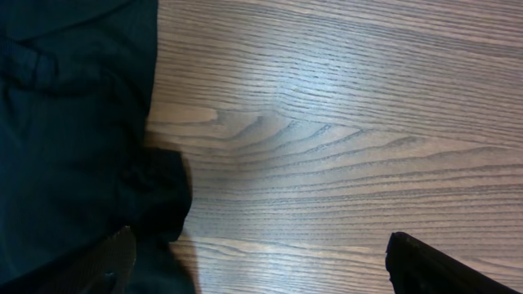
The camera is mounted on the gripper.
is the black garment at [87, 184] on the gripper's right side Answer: no
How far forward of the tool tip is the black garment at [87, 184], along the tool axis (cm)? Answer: Projected onto the approach axis, the distance from the fingertips to the black garment at [87, 184] comes to 10.2 cm.
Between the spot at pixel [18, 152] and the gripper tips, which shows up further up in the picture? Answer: The spot at pixel [18, 152] is further up in the picture.
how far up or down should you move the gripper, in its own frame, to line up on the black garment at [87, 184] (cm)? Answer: The up/down offset of the black garment at [87, 184] from the tool axis, in the tool frame, is 4.5 cm down.
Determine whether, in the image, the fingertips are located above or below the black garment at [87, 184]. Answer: In the image, the fingertips are below the black garment at [87, 184].
